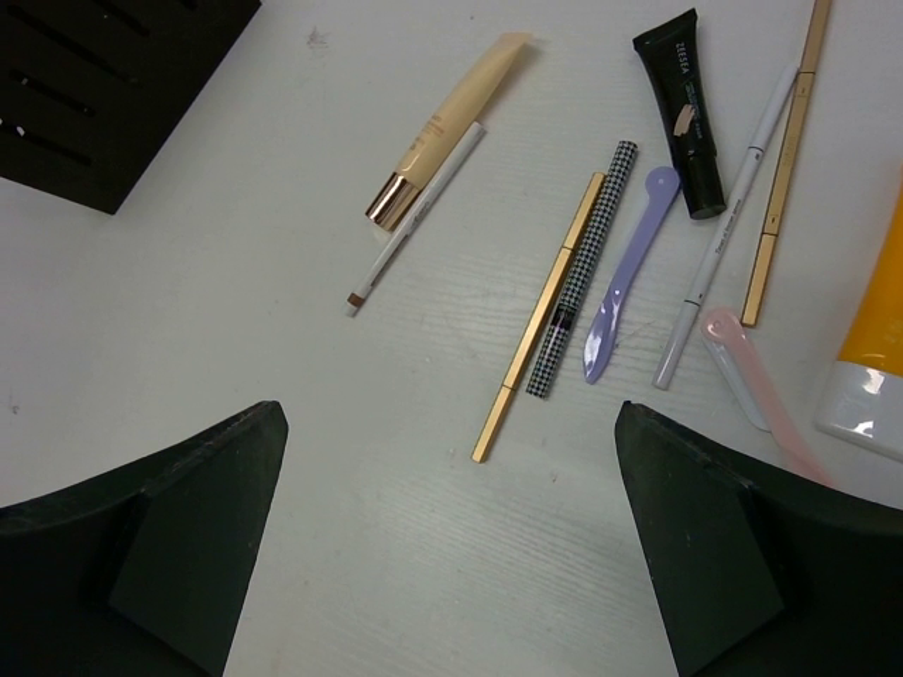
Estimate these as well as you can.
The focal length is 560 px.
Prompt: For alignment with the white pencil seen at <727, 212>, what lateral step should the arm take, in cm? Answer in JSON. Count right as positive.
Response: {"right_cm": 12.3}

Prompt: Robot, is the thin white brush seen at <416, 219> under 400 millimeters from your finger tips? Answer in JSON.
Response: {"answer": true}

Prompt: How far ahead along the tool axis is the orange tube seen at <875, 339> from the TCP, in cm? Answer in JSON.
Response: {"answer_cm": 5.3}

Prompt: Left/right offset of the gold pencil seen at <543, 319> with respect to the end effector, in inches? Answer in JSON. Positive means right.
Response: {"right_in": 1.8}

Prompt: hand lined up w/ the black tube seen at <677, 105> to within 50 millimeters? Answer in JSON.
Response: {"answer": false}

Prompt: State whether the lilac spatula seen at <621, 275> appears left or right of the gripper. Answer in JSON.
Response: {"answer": "right"}

